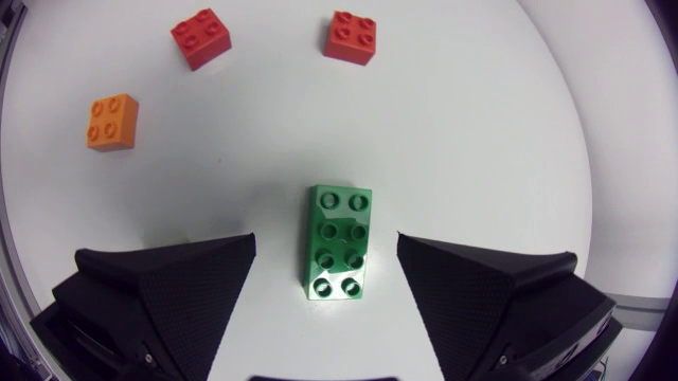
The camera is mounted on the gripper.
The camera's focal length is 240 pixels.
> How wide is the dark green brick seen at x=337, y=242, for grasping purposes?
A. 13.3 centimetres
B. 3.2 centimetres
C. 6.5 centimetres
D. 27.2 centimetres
B
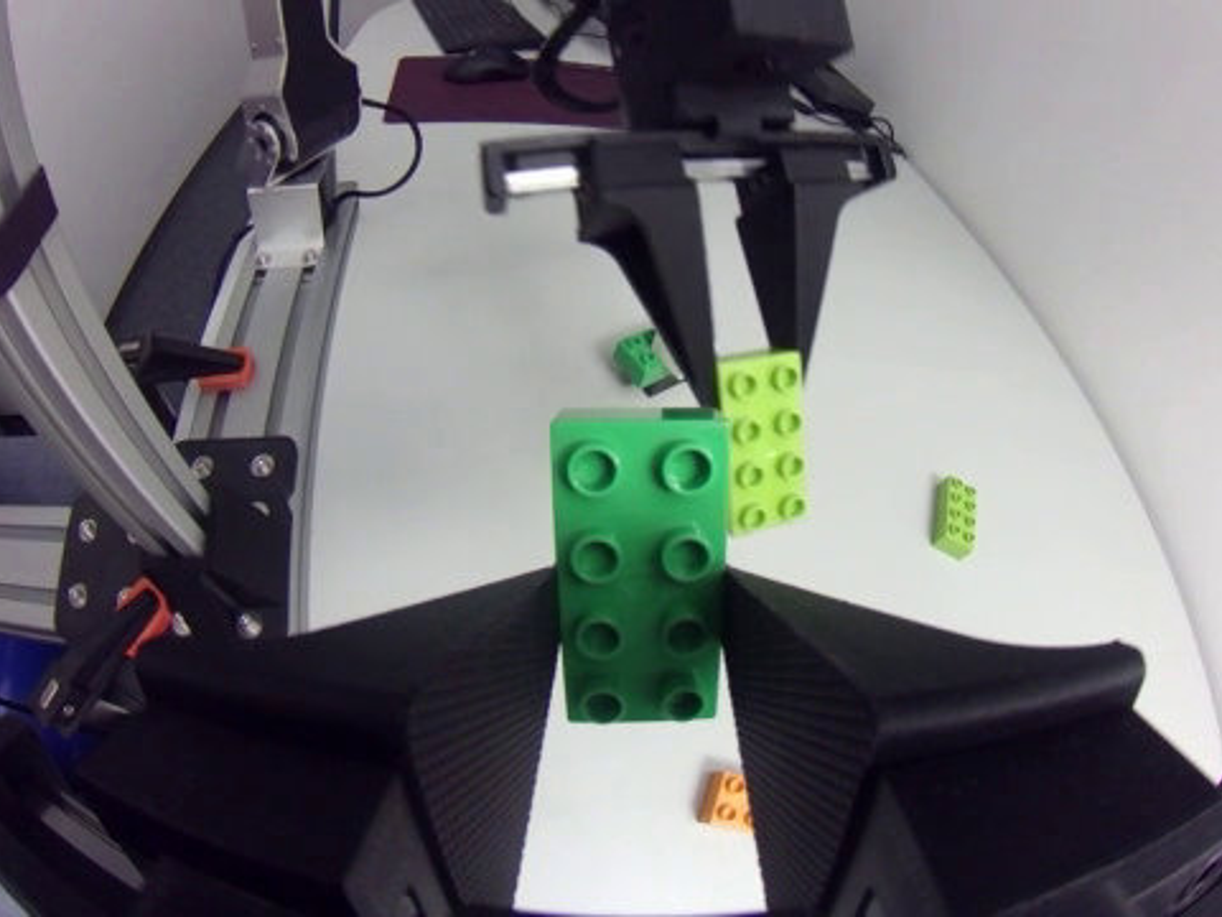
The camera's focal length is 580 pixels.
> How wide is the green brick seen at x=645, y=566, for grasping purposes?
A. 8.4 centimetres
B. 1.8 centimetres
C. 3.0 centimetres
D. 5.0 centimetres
C
